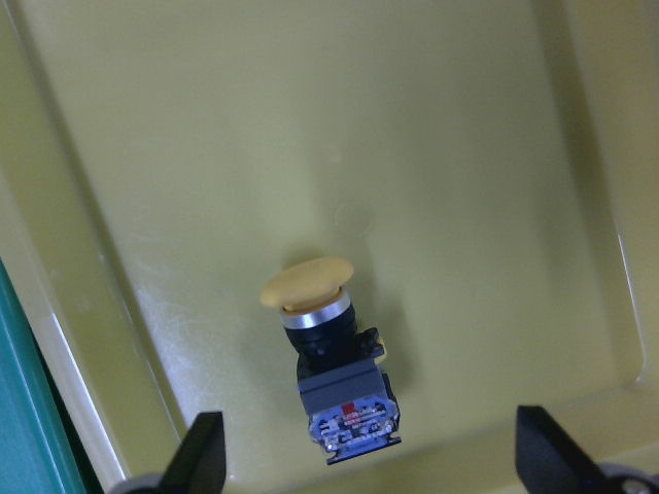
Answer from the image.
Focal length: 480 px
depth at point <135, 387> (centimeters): 20.5
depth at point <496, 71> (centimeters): 19.8
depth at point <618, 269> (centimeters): 21.2
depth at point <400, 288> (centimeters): 21.2
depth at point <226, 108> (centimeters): 19.9
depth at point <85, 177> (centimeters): 20.3
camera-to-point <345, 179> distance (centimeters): 20.5
